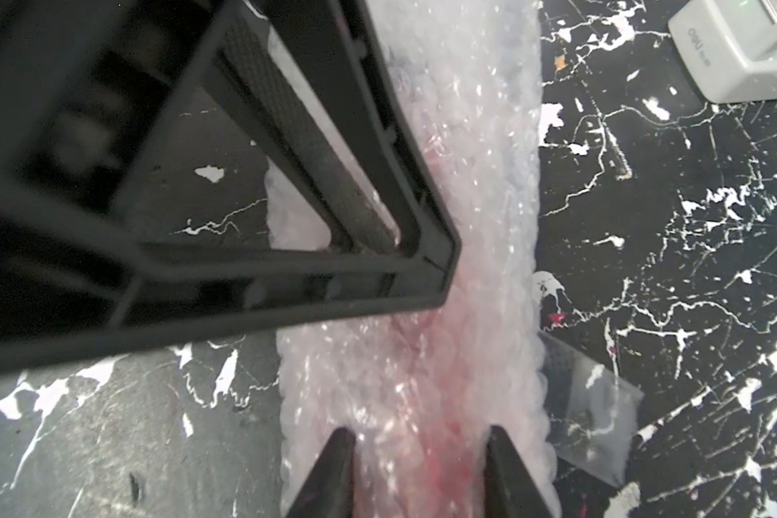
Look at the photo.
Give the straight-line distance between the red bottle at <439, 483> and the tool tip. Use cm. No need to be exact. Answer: Roughly 1 cm.
